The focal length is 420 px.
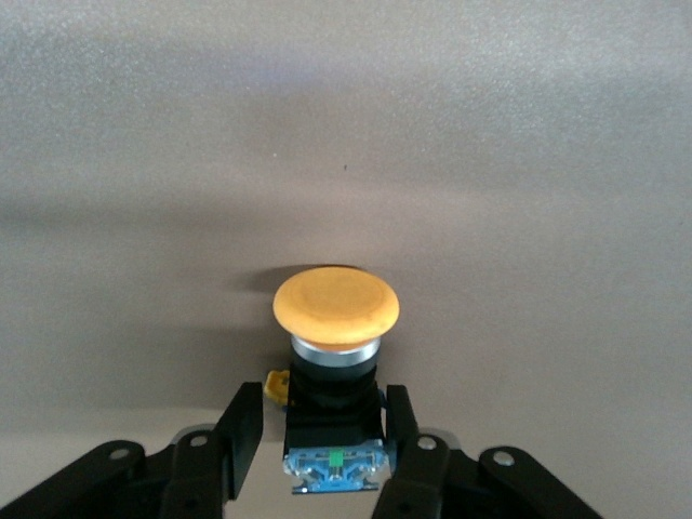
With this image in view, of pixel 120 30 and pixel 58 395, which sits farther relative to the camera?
pixel 58 395

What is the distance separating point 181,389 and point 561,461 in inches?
6.89

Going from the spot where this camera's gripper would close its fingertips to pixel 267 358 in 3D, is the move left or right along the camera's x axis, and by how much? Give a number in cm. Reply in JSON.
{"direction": "left", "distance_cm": 2.1}

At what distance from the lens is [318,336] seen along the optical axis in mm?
119

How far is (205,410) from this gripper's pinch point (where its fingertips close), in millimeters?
48

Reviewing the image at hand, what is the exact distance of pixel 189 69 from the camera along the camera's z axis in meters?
0.119

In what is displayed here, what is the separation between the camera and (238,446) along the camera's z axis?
130mm

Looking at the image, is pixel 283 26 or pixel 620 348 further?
pixel 620 348

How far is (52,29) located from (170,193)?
0.051 m

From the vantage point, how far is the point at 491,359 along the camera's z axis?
0.169 metres

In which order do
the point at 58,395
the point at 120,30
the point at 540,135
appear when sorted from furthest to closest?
the point at 58,395 → the point at 540,135 → the point at 120,30

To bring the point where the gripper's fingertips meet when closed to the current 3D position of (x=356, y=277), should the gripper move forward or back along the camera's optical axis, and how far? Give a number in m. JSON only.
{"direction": "back", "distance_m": 0.027}

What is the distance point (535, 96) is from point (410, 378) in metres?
0.112

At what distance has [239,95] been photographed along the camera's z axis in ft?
0.404

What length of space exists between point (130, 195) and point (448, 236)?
0.346 ft

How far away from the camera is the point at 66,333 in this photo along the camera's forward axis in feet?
0.490

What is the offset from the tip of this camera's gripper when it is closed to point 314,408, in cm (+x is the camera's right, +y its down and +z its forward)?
(-0.1, -1.5, -2.7)

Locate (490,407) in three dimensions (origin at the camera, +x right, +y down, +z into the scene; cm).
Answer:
(6.0, 6.1, 17.9)

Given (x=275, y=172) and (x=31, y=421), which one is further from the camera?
(x=31, y=421)

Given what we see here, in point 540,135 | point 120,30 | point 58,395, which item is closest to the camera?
point 120,30

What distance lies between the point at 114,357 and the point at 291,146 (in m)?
0.103

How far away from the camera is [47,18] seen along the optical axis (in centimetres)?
11.2

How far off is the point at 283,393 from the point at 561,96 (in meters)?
0.136

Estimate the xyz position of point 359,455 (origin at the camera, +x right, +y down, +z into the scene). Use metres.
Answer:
(0.003, 0.065, 0.141)

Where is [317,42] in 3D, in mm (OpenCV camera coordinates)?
(-9, -63, 119)

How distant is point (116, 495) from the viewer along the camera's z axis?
0.101m

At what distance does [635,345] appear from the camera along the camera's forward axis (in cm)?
17.2
